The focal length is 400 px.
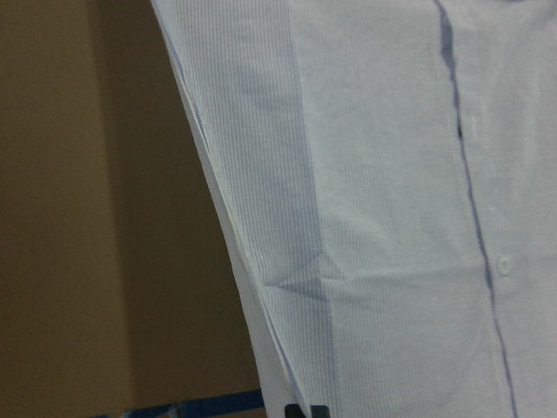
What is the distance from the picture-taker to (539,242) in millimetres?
310

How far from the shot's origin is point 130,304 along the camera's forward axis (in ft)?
0.74

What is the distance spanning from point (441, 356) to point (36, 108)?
0.973 ft

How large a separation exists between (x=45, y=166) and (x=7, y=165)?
19mm

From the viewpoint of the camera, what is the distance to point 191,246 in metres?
0.24

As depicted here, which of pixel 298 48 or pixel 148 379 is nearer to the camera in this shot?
pixel 148 379

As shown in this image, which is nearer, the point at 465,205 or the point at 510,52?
the point at 465,205

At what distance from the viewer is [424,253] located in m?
0.28

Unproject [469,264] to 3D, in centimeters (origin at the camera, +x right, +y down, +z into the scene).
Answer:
(13.7, 3.8, 29.1)

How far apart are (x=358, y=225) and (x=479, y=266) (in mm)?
98

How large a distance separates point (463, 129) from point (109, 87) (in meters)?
0.26

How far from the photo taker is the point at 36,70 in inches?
9.45

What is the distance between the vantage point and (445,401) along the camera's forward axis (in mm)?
263

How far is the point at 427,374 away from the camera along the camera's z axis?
263 mm

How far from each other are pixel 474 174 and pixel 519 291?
0.301 ft

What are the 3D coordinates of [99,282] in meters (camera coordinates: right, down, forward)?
(-0.099, 0.039, 0.223)

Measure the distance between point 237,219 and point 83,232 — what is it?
8.8cm

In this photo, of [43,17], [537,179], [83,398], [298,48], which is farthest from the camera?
[537,179]

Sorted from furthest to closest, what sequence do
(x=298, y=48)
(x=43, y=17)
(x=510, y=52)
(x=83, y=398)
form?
(x=510, y=52)
(x=298, y=48)
(x=43, y=17)
(x=83, y=398)

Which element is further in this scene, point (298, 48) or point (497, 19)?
point (497, 19)

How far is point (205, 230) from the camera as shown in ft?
0.81

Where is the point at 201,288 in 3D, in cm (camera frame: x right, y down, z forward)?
(-4.5, 4.5, 23.7)

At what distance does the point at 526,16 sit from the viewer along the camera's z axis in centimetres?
36.3
